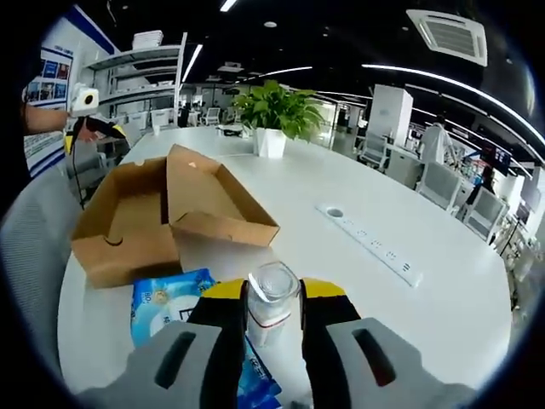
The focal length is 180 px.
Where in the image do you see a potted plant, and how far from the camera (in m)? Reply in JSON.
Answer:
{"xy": [274, 115], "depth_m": 0.634}

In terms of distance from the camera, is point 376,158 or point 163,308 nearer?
point 163,308

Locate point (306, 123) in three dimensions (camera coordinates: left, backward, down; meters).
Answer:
(-0.130, -0.662, -0.313)

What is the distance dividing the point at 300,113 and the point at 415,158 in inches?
105.90

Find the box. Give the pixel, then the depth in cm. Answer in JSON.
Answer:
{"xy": [145, 217], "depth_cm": 30.6}

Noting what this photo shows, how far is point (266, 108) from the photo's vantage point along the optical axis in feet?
1.914

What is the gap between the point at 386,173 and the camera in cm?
261.5

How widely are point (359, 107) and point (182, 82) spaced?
6422mm

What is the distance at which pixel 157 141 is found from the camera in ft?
3.127

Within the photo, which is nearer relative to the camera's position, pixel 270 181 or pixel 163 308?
pixel 163 308

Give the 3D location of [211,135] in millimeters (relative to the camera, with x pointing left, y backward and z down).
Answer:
(439, -1166, -473)

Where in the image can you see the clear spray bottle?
(271, 305)

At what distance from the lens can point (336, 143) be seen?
5.264 m

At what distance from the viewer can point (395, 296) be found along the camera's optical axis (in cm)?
20.8

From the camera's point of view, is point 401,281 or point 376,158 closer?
point 401,281

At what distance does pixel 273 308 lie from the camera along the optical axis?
0.302 feet

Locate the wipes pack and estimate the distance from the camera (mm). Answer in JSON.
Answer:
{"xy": [170, 311], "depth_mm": 136}

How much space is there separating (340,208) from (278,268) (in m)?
0.369

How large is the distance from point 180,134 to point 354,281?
1.412 m

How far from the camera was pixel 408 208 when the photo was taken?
48.9cm

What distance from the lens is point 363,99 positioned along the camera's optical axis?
4897 mm
